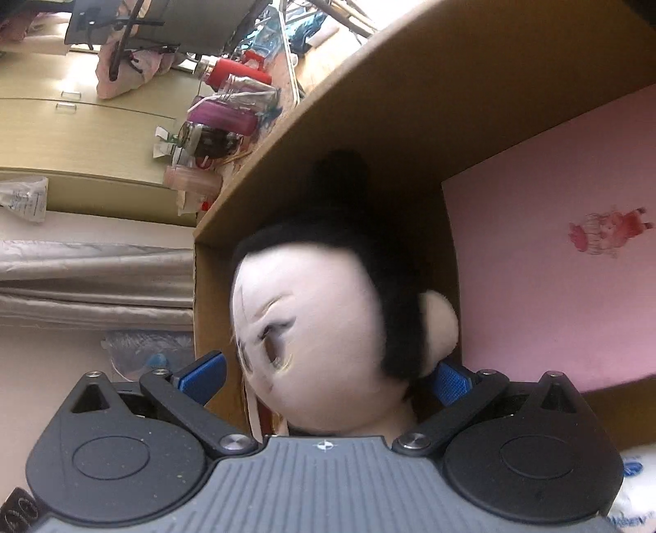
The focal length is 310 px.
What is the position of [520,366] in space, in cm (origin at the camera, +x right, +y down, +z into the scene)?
(10.7, 4.8, 14.2)

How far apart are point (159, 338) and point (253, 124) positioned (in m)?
0.781

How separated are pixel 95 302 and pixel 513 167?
1.047 meters

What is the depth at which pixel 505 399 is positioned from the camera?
0.077m

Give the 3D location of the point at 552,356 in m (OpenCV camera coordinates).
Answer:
(0.120, 0.041, 0.128)

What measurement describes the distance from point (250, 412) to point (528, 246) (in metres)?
0.241

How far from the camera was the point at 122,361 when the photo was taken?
34.34 inches

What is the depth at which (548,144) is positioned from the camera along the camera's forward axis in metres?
0.126

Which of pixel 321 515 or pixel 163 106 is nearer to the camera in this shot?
pixel 321 515

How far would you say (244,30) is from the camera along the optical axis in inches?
33.33

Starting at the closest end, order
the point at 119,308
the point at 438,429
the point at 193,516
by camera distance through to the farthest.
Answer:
1. the point at 193,516
2. the point at 438,429
3. the point at 119,308

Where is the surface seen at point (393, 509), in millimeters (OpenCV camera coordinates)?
(11, 40, 42)

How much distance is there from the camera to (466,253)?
0.567ft

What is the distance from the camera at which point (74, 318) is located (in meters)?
0.737

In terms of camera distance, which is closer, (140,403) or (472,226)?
(140,403)

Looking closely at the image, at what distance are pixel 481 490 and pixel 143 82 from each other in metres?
1.355

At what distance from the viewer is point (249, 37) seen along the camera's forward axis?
0.886m

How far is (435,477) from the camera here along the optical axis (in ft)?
0.158

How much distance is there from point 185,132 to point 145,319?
59.9 centimetres

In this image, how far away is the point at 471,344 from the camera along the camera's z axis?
16.8cm

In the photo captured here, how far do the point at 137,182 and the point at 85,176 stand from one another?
0.204 meters

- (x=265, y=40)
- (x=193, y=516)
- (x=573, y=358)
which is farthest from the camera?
(x=265, y=40)

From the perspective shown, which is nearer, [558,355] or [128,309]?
[558,355]
